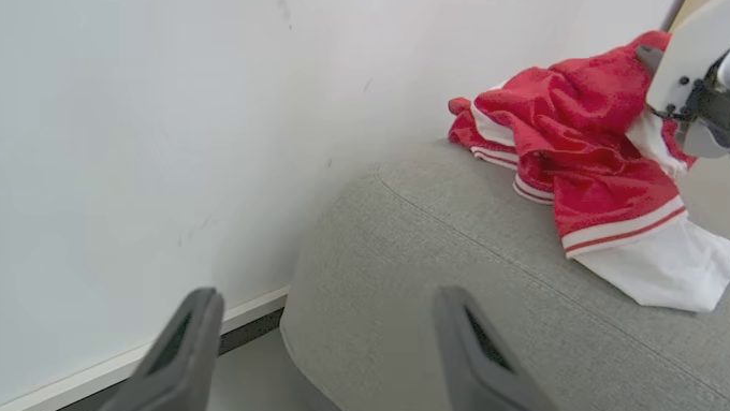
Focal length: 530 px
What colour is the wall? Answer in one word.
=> White
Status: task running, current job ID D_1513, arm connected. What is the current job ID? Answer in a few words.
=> D_1513
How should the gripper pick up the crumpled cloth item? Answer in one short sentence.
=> Pinch a raised fold gently and lift it slowly so it doesn't snag.
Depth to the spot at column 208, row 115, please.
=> 18.9 inches
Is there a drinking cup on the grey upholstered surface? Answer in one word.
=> No
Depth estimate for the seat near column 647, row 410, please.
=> 13.9 inches
